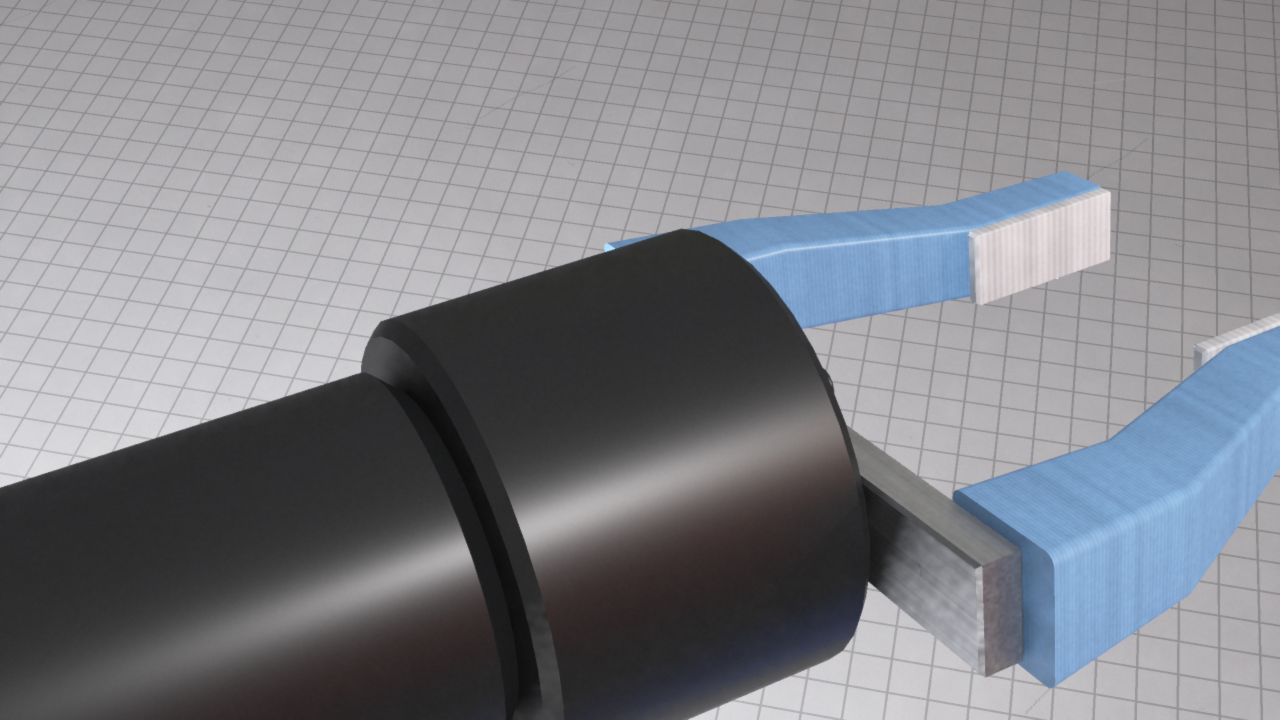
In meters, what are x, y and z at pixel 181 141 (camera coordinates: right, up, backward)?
(-0.223, 0.106, -0.860)

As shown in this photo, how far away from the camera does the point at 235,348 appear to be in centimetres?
76.6

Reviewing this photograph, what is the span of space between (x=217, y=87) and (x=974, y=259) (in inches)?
27.09

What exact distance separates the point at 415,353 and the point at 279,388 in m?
0.566

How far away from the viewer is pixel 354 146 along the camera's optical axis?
2.809ft

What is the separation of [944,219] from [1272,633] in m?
0.453

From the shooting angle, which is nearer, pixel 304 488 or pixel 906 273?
pixel 304 488

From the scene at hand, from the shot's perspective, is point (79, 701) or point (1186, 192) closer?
point (79, 701)

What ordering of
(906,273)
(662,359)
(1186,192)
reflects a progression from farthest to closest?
1. (1186,192)
2. (906,273)
3. (662,359)

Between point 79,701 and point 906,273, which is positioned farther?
point 906,273

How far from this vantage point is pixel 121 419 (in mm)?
739

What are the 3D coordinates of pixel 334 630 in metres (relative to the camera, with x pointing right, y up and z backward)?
(-0.032, -0.028, -0.183)

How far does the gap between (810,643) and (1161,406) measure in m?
0.050

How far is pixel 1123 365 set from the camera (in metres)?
0.753

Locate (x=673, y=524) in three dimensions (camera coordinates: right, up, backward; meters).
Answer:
(0.004, -0.018, -0.192)

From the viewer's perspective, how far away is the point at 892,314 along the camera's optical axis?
77.5 centimetres

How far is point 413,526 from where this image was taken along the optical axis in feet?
0.615

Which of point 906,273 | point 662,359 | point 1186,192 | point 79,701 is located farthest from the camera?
point 1186,192

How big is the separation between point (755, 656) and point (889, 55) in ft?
2.397

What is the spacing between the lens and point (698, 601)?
19.5 centimetres

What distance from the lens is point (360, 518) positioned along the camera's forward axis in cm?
18.7

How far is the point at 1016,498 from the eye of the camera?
19.3 cm
